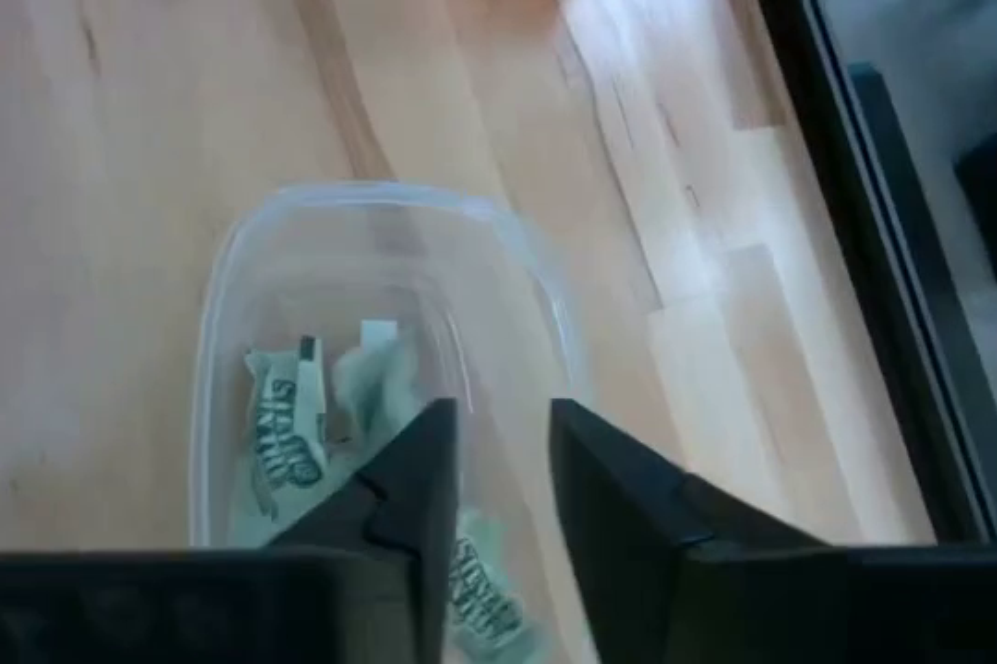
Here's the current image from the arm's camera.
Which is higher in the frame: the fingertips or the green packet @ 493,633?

the fingertips

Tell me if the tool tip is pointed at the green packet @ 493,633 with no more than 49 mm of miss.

no

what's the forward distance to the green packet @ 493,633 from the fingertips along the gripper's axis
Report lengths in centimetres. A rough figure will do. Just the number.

2

